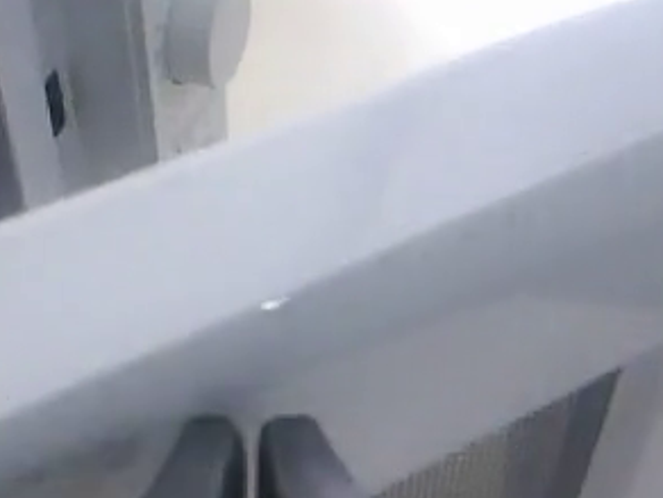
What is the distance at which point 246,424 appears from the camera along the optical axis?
130mm

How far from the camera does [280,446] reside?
0.11m

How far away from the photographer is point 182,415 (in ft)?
0.41

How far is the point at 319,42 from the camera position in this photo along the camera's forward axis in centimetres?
60.0

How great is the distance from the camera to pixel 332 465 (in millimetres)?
104

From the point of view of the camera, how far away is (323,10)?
24.45 inches
